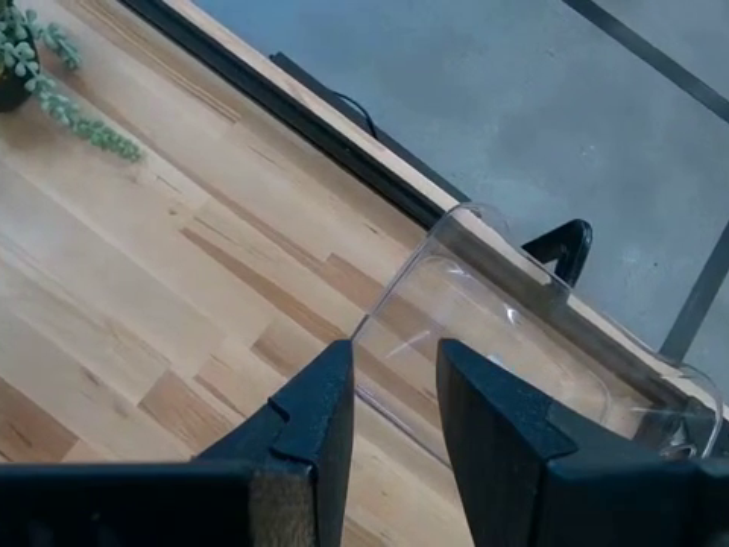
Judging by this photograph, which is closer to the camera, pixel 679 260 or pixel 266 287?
pixel 266 287

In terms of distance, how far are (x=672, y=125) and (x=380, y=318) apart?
5.256 feet

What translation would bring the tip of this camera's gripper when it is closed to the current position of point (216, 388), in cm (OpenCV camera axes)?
(-13.3, 7.8, 30.1)

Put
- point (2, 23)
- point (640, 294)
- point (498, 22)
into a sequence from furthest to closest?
point (498, 22)
point (640, 294)
point (2, 23)

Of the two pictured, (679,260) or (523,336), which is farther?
(679,260)

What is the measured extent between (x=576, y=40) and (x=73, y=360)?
1735mm

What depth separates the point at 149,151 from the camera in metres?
0.44

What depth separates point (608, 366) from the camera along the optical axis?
0.47 metres

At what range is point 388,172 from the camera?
0.46 m

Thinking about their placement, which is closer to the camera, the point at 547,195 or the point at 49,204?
the point at 49,204

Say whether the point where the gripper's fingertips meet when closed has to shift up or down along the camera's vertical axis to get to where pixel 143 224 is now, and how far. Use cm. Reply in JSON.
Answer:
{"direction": "up", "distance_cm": 6.2}

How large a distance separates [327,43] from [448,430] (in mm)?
1548

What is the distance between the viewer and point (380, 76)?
146.7cm

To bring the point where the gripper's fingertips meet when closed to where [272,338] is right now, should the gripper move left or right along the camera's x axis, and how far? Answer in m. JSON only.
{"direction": "left", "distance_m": 0.088}

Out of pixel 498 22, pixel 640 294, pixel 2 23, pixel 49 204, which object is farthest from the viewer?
pixel 498 22

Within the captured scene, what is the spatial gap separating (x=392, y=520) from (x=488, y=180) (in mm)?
1198

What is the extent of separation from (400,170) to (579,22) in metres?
1.53

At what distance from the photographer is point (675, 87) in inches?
64.28

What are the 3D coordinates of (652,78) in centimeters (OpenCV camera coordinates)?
(94.3, -64.0, 162.4)

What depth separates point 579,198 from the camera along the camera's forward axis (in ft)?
4.91

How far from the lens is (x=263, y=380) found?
16.47 inches

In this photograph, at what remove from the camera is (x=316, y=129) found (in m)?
0.46

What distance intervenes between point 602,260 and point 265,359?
1313mm

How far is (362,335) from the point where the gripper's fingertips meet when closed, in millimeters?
331

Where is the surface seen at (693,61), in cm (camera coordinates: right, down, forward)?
(110.5, -71.2, 166.5)

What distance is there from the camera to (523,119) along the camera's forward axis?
1.52m

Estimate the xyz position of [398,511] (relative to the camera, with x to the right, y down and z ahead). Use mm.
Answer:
(29, 201, 415)
